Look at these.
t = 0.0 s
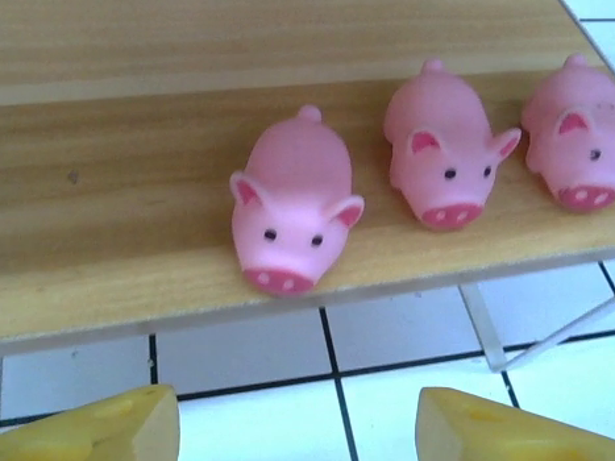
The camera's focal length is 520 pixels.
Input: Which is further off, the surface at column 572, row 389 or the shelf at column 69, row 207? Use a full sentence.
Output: Of the surface at column 572, row 389 and the shelf at column 69, row 207, the one farther from the camera is the surface at column 572, row 389.
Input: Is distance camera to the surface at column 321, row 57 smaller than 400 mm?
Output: yep
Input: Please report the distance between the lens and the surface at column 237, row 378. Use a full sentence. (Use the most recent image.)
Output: The surface at column 237, row 378 is at a depth of 287 mm.
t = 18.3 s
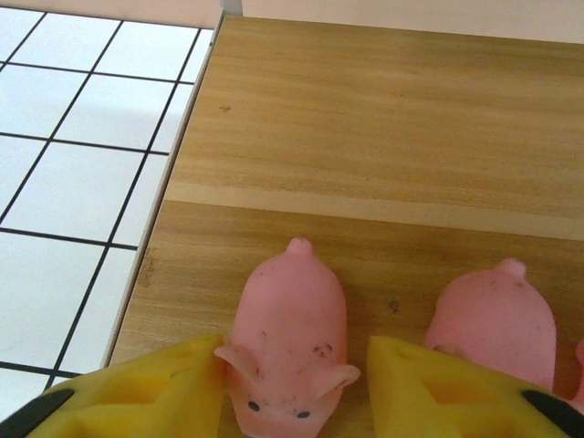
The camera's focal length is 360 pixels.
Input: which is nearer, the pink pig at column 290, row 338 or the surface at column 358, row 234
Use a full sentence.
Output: Of the pink pig at column 290, row 338 and the surface at column 358, row 234, the shallower in depth is the pink pig at column 290, row 338.
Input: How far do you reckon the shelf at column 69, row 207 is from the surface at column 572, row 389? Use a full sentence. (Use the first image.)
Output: A straight line from the shelf at column 69, row 207 to the surface at column 572, row 389 would be 298 mm long.
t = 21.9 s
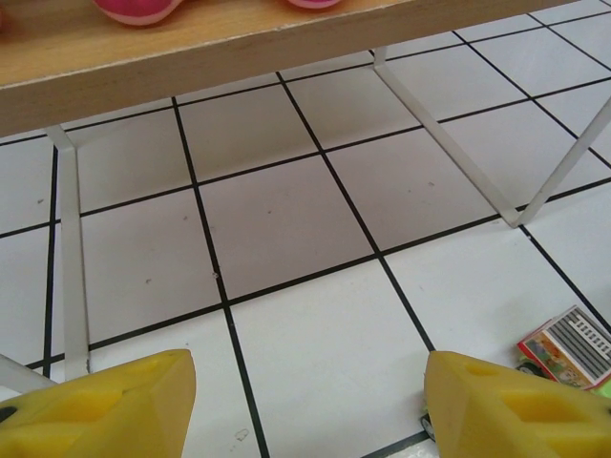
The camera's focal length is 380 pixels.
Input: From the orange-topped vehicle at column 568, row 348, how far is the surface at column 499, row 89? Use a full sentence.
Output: The real-world distance between the orange-topped vehicle at column 568, row 348 and the surface at column 499, row 89 is approximately 259 mm.
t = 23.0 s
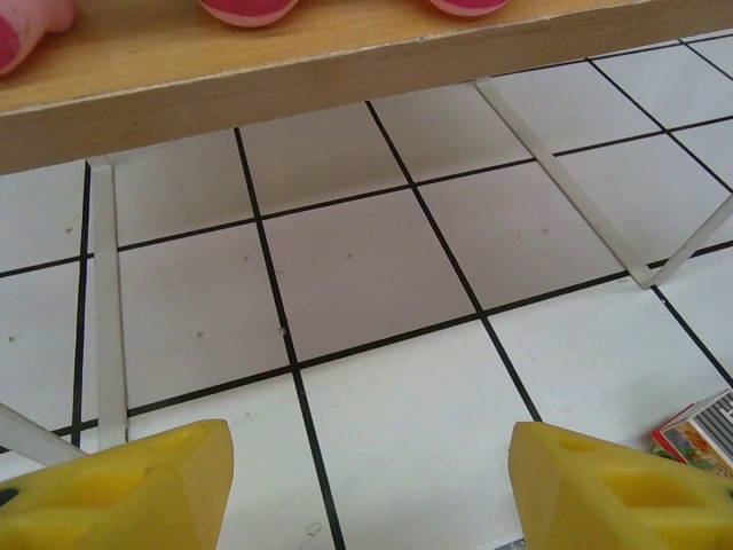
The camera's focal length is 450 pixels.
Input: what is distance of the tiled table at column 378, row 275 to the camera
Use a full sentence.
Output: The tiled table at column 378, row 275 lies at roughly 251 mm from the camera.
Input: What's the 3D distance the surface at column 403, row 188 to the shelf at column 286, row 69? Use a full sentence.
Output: The shelf at column 286, row 69 lies at a distance from the surface at column 403, row 188 of about 215 mm.
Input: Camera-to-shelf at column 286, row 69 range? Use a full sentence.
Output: From the viewpoint of this photo, the shelf at column 286, row 69 is 81 mm away.
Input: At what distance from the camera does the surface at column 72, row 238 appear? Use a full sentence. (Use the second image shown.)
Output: The distance between the camera and the surface at column 72, row 238 comes out to 301 mm.
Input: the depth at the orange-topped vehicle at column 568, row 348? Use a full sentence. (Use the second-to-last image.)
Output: The photo places the orange-topped vehicle at column 568, row 348 at a depth of 168 mm.
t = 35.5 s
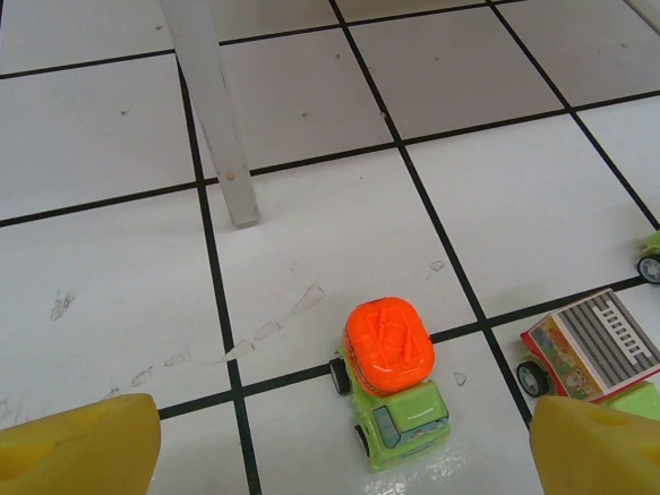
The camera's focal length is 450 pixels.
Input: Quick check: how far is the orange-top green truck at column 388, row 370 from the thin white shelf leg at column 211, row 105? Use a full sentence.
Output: The 3D distance between the orange-top green truck at column 388, row 370 and the thin white shelf leg at column 211, row 105 comes to 99 mm.
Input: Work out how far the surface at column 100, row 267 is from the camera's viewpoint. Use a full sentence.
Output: Seen from the camera, the surface at column 100, row 267 lies at a depth of 189 mm.
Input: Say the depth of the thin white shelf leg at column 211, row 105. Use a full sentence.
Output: Along the camera's viewing axis, the thin white shelf leg at column 211, row 105 is 141 mm out.
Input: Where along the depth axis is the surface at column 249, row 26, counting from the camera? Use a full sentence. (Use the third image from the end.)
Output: From where the picture was taken, the surface at column 249, row 26 is about 89 mm away.
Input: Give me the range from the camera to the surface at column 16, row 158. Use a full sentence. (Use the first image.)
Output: The estimated depth of the surface at column 16, row 158 from the camera is 150 mm.
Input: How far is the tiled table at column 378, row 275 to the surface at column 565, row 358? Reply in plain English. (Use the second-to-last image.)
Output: Straight-line distance, the tiled table at column 378, row 275 to the surface at column 565, row 358: 104 mm.
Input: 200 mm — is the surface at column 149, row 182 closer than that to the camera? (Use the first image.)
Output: yep
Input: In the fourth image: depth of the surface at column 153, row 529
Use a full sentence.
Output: The estimated depth of the surface at column 153, row 529 from the camera is 63 mm.
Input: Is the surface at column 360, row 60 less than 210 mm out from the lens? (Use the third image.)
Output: nope
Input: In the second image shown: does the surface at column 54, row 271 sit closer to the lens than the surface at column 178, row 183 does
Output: nope
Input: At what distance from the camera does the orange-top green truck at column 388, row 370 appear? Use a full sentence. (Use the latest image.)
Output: Seen from the camera, the orange-top green truck at column 388, row 370 lies at a depth of 136 mm.
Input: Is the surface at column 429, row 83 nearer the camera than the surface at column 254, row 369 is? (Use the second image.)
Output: nope
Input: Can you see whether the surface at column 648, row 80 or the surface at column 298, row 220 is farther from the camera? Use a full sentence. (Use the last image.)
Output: Comparing the surface at column 648, row 80 with the surface at column 298, row 220, the object at greater depth is the surface at column 648, row 80.
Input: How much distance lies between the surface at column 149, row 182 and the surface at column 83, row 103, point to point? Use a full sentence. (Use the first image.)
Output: The 3D distance between the surface at column 149, row 182 and the surface at column 83, row 103 comes to 39 mm.
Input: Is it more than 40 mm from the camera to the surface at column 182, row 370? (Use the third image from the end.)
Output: yep
